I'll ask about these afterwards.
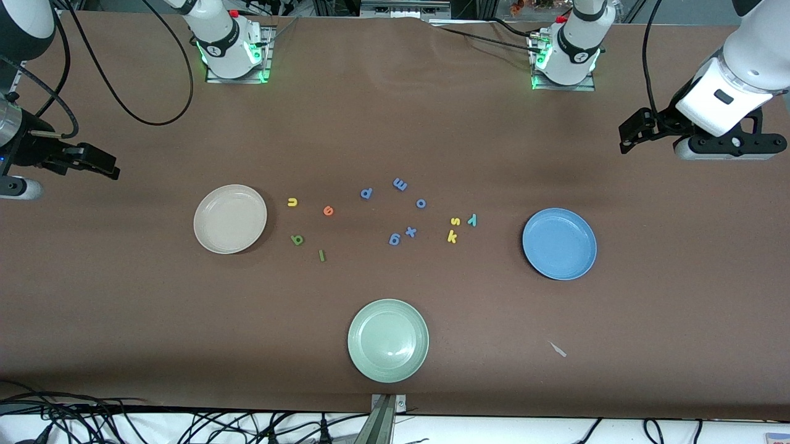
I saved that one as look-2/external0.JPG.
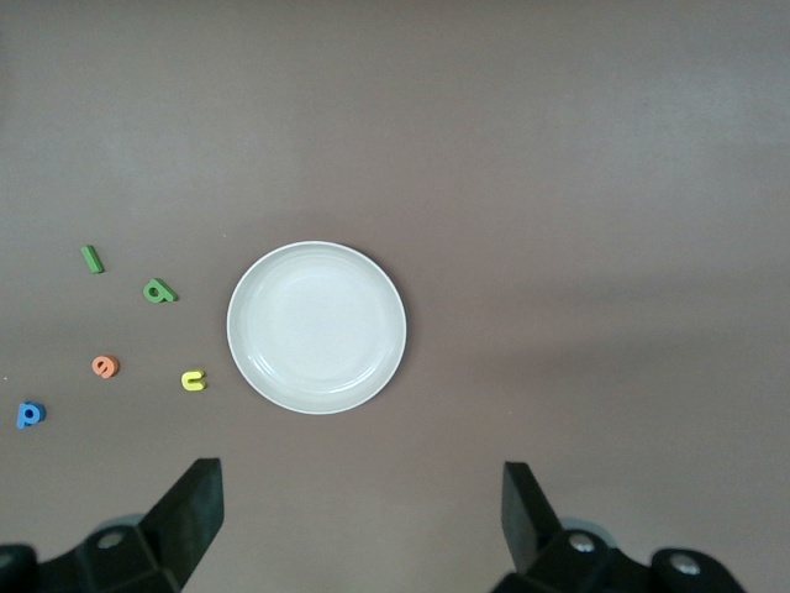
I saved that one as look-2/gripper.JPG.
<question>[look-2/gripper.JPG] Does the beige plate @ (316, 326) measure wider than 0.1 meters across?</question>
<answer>Yes.</answer>
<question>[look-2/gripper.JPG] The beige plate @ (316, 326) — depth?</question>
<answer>Depth: 0.550 meters.</answer>
